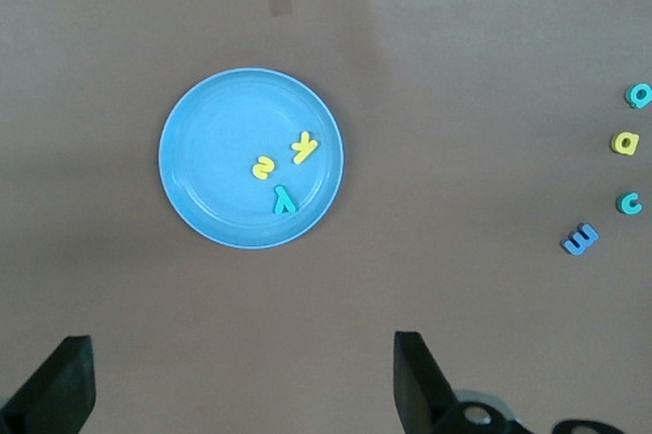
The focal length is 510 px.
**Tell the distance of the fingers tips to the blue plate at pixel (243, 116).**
The fingertips are 40.8 centimetres from the blue plate at pixel (243, 116).

